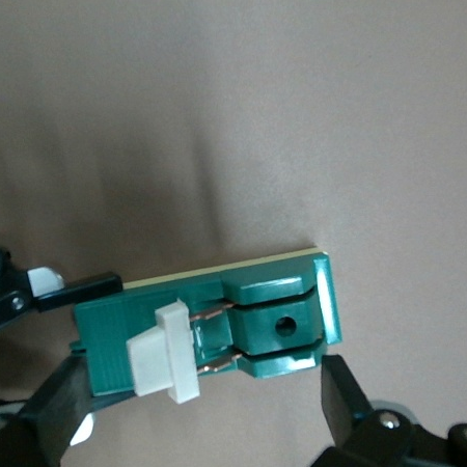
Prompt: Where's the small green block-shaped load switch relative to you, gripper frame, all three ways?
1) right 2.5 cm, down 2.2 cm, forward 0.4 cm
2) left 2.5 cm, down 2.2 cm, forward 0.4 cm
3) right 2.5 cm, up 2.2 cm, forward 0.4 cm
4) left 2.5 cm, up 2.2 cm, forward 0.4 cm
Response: 3) right 2.5 cm, up 2.2 cm, forward 0.4 cm

